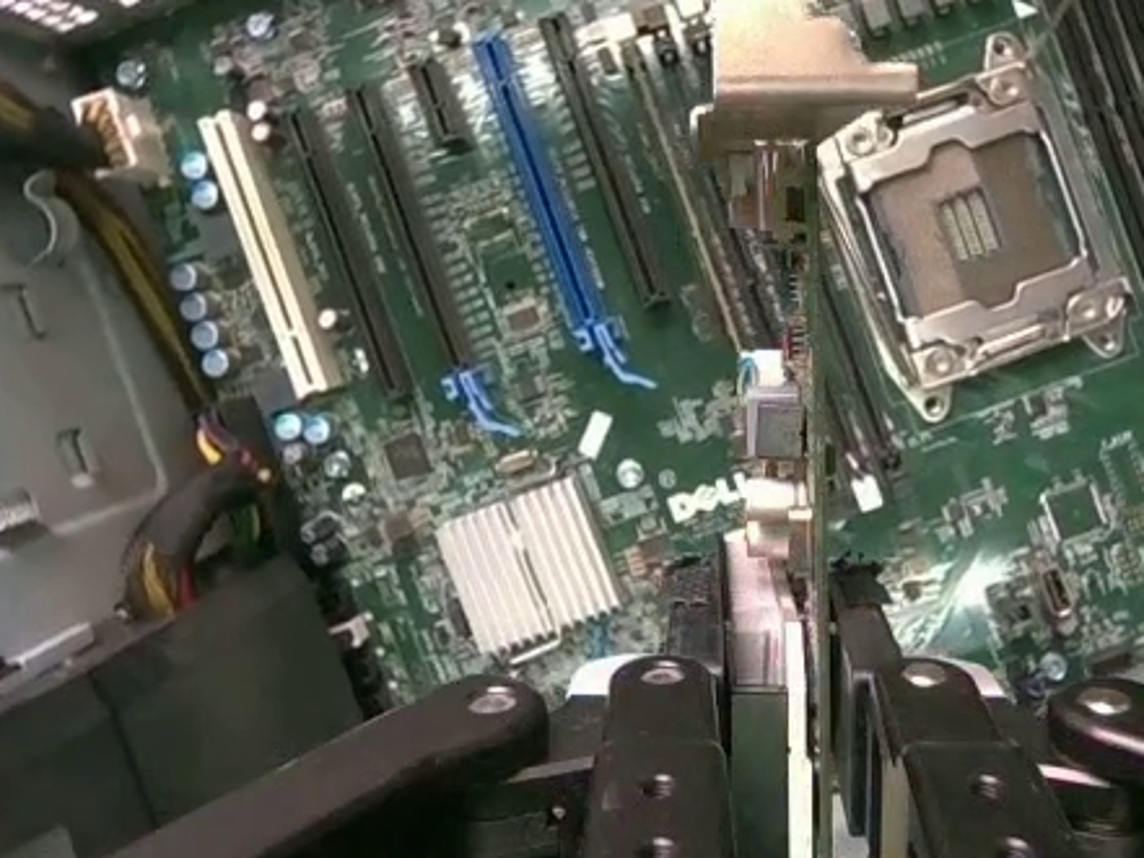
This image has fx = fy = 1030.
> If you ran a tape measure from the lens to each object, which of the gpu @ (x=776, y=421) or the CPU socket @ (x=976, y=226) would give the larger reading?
The CPU socket
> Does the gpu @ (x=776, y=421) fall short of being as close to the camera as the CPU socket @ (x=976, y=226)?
No
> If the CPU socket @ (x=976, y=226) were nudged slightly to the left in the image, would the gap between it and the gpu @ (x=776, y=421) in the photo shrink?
Yes
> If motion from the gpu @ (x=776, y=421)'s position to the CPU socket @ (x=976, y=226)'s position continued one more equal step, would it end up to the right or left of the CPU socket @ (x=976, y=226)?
Right
